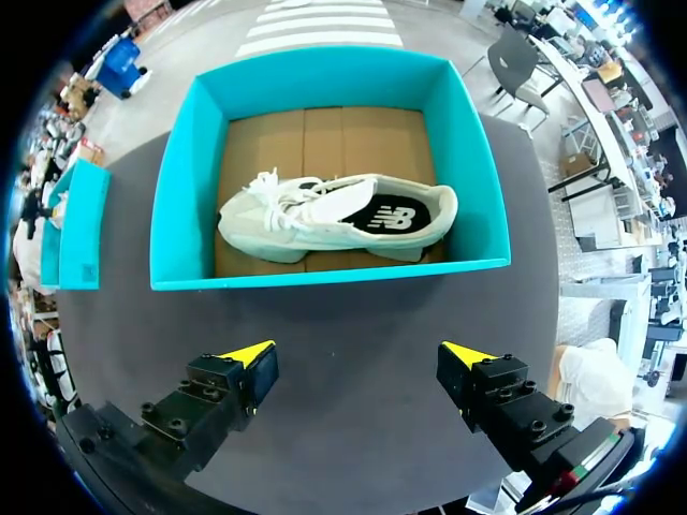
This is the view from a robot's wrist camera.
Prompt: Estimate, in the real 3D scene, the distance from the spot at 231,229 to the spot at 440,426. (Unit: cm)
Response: 46.2 centimetres

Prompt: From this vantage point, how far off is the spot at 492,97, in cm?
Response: 128.6 centimetres

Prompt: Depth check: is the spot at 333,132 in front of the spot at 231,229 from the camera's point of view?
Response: no

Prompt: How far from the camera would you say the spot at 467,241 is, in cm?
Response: 26.6 centimetres

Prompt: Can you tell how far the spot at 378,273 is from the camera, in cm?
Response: 18.0 centimetres

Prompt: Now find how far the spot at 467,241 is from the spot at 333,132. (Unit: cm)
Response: 26.3 centimetres

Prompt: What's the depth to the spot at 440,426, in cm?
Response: 31.6 centimetres

